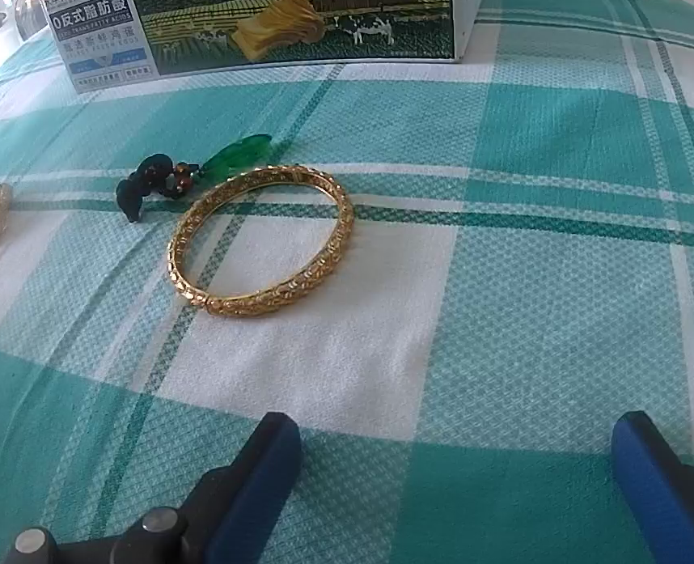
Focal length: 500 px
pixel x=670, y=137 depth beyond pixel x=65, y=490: 0.05m
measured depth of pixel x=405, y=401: 0.13m
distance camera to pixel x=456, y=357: 0.13m
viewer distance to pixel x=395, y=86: 0.23m
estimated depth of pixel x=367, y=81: 0.23m
